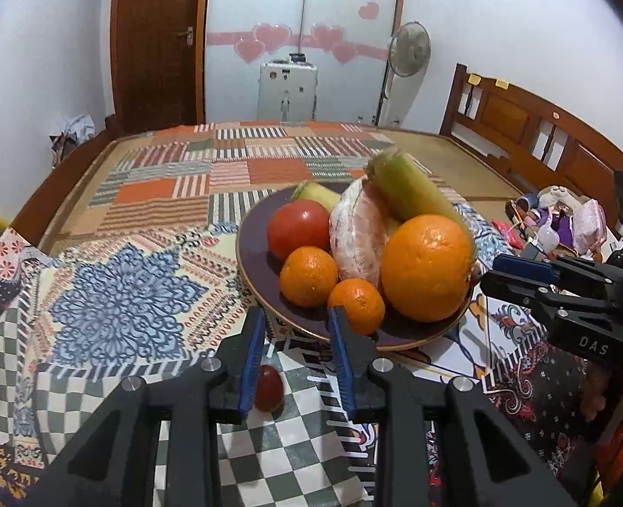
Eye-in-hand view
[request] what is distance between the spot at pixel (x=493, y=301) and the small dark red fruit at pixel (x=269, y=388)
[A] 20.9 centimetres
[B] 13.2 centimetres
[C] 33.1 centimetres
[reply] A
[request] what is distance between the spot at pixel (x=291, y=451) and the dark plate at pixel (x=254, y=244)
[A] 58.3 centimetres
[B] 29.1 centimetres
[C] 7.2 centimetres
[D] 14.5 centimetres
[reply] D
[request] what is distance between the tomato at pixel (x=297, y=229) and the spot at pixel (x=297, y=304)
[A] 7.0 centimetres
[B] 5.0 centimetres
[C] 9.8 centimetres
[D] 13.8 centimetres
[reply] B
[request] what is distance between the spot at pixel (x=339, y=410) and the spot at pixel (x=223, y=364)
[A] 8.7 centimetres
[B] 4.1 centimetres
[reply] A
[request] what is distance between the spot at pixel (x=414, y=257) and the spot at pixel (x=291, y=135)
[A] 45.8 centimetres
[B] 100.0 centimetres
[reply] B
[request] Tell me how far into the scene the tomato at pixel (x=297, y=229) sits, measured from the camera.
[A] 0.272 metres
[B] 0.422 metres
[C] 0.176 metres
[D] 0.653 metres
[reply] C
